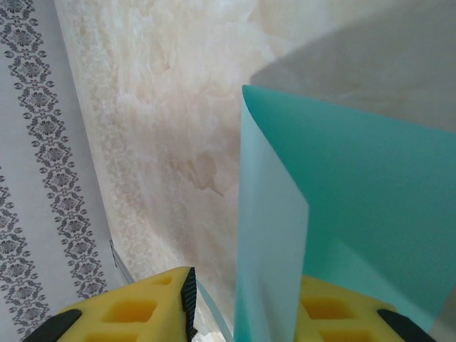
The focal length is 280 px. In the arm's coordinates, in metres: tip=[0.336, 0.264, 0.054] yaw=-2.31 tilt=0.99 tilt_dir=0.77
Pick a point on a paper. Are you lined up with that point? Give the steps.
Paper: at (355, 200)
Going straight down, the gripper lands at: (313, 238)
Error right in the picture ≈ 0.014 m
Error up in the picture ≈ 0.023 m
Picture right, in the arm's axes = (cos(yaw), sin(yaw)) = (cos(-2.31), sin(-2.31)) = (-0.674, -0.739)
Picture up, in the arm's axes = (-sin(yaw), cos(yaw)) = (0.739, -0.674)
Move = error right · picture right + error up · picture up = 0.014 · (-0.674, -0.739) + 0.023 · (0.739, -0.674) = (0.008, -0.026) m
Target = tip + move = (0.336, 0.264) + (0.008, -0.026) = (0.344, 0.238) m
Distance to move = √(0.008² + (-0.026)²) = 0.027 m
Lined up (within 0.02 m)? 0.027 ≥ 0.02, so no
